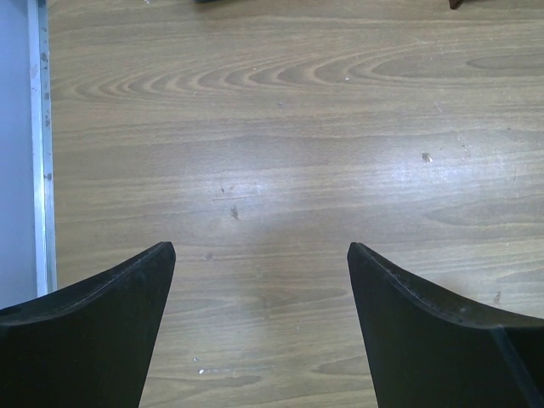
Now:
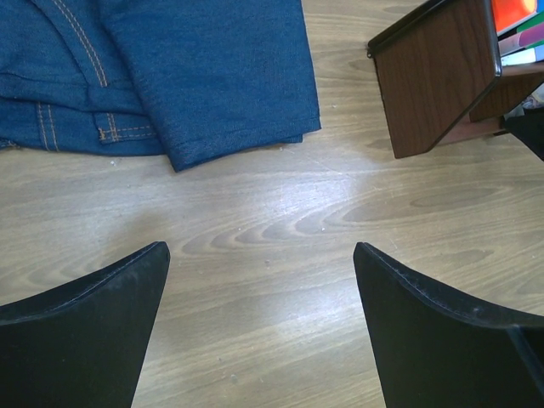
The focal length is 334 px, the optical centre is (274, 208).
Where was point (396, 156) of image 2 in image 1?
[452, 6]
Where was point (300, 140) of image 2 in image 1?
out of view
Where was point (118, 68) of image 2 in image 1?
out of view
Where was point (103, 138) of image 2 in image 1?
out of view
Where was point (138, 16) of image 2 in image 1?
out of view
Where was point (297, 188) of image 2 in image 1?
[320, 34]
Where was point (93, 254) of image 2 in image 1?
[124, 76]
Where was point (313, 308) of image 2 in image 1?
[327, 159]
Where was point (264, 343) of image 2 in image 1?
[269, 185]
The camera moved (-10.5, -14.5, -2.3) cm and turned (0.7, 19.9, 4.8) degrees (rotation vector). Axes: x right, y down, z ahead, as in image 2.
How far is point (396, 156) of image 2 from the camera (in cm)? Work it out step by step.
In image 1: (452, 6)
Lens distortion: small
With the camera's turn undone = (452, 6) rotated by (-0.7, -19.9, -4.8) degrees = (306, 23)
Shift in y = 23 − 156 = -133 px
Pixels from centre = 23 − 208 = -185 px
Depth = (focal length × move down − pixels from centre × move ahead) ÷ shift = (334 × (-14.5) − (-185) × (-2.3)) ÷ (-133) = (-4843 − 425.5) ÷ (-133) = -5268.5 ÷ (-133) = 39.6 cm
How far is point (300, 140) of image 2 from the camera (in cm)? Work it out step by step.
In image 1: out of view, so can't triangulate
Depth by eye ≈ 31.9 cm
